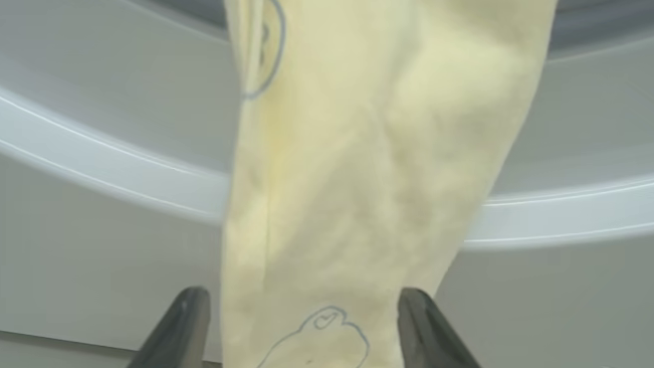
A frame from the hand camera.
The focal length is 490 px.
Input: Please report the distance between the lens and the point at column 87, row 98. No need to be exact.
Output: 0.19 m
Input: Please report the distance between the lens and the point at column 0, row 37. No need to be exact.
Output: 0.17 m
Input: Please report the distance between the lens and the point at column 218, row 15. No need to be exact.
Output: 0.16 m
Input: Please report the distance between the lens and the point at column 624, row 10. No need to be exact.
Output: 0.14 m
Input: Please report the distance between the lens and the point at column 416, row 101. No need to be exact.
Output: 0.14 m
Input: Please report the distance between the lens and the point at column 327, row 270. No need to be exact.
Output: 0.15 m
